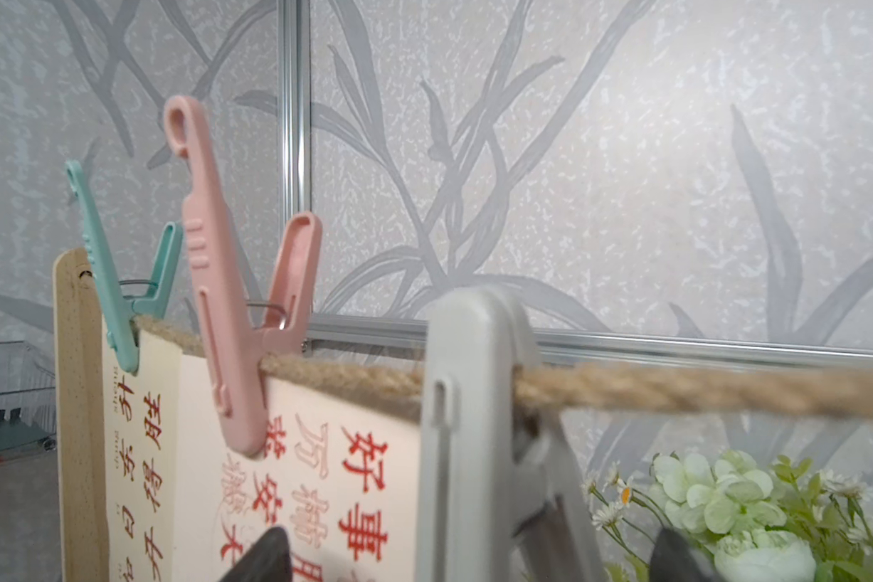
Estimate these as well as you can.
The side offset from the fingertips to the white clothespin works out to 0.4 centimeters right.
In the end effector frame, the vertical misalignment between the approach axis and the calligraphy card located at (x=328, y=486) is 0.4 centimeters up.
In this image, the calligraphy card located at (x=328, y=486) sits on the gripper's left.
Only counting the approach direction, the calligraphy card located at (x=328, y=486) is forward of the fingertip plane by 1.0 centimeters.
